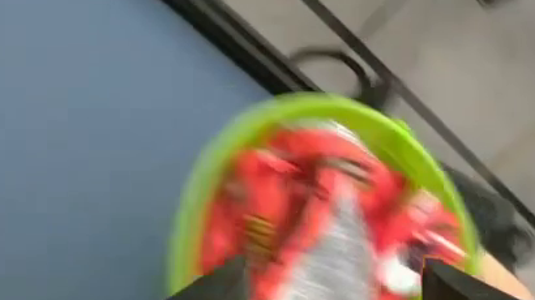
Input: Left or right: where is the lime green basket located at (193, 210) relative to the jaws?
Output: left
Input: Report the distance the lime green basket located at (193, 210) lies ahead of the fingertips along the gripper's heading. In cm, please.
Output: approximately 3.1 cm
